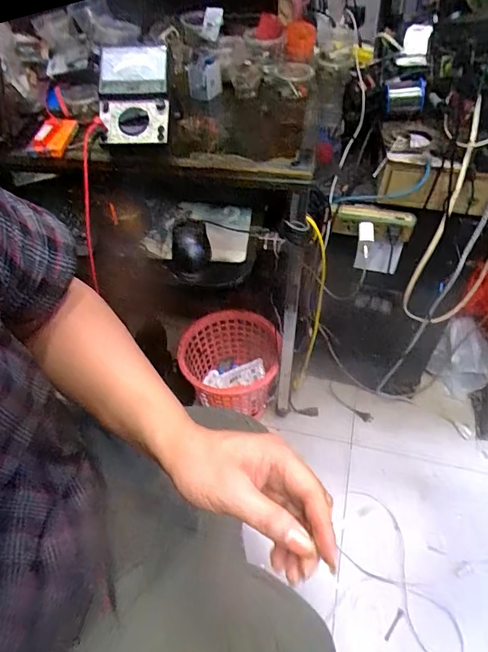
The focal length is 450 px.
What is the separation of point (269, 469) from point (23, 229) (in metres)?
0.266

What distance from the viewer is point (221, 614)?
50.0 cm

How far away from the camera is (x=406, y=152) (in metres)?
0.778

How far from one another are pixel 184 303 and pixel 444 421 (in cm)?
80.7

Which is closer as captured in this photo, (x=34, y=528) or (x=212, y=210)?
(x=34, y=528)

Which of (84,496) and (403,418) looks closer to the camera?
(84,496)

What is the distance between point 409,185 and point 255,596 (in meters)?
0.698

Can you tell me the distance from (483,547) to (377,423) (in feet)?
1.231

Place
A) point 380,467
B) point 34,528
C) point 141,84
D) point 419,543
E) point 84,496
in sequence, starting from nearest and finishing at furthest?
point 34,528 < point 84,496 < point 141,84 < point 419,543 < point 380,467

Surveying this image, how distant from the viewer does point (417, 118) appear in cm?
80.4

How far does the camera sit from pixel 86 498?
439 millimetres

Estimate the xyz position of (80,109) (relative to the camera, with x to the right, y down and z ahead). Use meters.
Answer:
(-0.298, -0.392, 0.809)

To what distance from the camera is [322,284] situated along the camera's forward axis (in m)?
0.986

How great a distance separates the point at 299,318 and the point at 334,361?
0.730ft

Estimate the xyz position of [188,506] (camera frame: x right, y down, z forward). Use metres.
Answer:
(-0.073, 0.234, 0.579)

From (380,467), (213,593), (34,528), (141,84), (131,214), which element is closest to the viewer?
(34,528)

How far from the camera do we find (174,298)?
1.291m

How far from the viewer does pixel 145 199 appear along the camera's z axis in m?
0.794

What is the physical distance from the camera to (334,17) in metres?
0.938

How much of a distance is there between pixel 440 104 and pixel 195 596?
82.7cm

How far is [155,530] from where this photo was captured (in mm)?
539

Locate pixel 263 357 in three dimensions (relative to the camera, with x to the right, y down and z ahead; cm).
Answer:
(5.7, 9.2, 129.3)

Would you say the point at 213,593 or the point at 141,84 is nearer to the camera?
the point at 213,593
